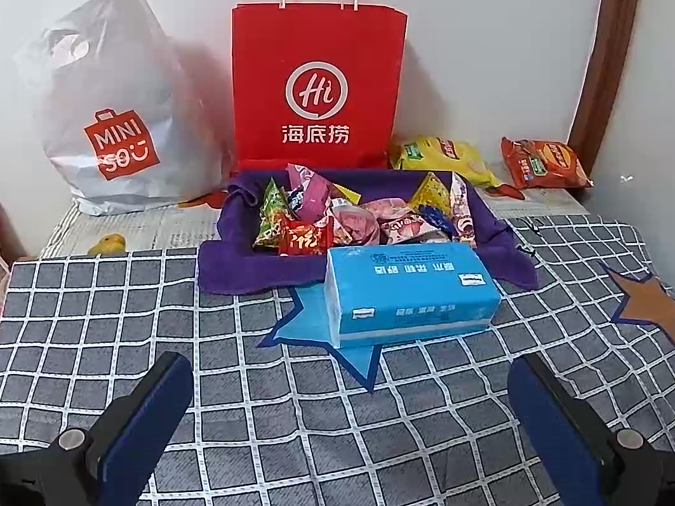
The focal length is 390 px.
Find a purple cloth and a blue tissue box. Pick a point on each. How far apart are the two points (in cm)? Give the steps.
Purple cloth: pixel (231, 267), depth ≈ 38.4 cm
Blue tissue box: pixel (390, 293), depth ≈ 33.7 cm
Gap across the image ≈ 15.6 cm
Depth gap = 38.4 - 33.7 = 4.7 cm
Distance = √(gap across the image² + depth gap²) = √(15.6² + 4.7²) = 16.3 cm
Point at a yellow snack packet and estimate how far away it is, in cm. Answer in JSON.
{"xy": [425, 153], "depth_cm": 62.1}
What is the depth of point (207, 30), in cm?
50.0
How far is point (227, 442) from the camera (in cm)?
26.1
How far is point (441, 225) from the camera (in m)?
0.479
